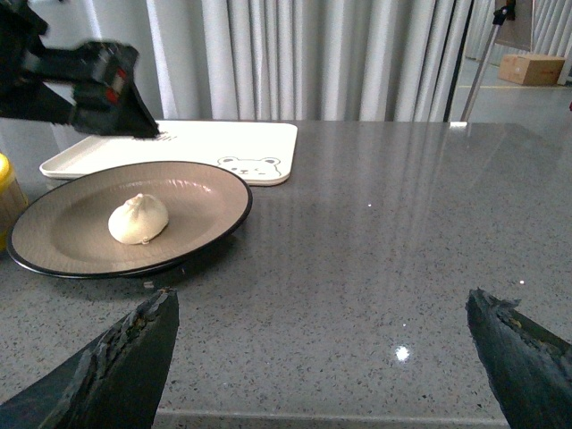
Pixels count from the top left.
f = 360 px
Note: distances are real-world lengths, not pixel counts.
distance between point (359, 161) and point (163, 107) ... 47 cm
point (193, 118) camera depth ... 82 cm
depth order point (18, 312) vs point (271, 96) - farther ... point (271, 96)
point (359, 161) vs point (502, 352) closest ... point (502, 352)
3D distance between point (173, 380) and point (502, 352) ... 22 cm
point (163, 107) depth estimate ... 80 cm
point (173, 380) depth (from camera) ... 24 cm
